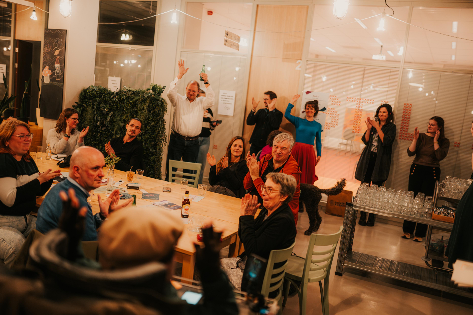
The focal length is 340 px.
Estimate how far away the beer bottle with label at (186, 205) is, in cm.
284.2
